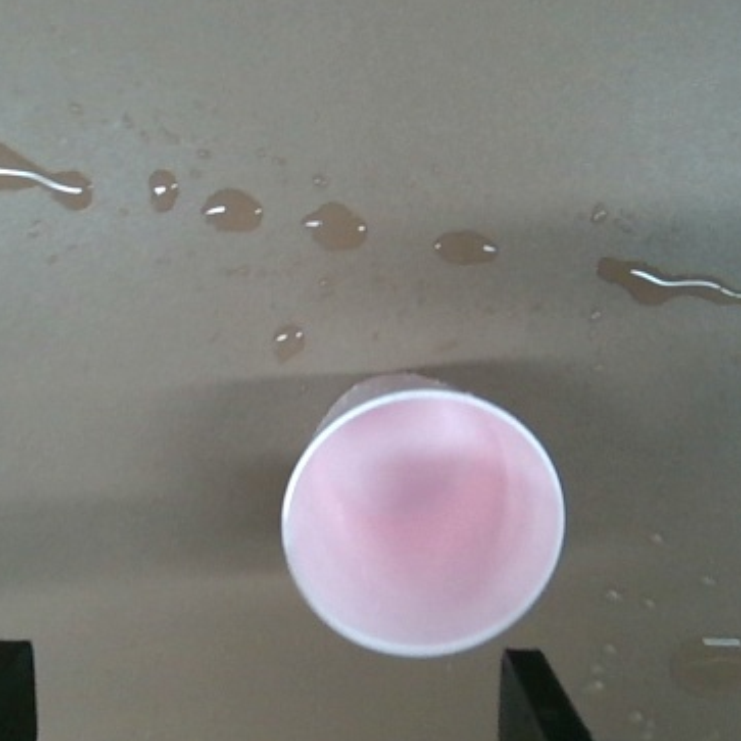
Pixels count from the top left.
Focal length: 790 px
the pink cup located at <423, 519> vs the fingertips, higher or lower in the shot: higher
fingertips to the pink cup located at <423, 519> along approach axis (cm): 12.8
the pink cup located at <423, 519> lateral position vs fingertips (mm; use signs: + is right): 49
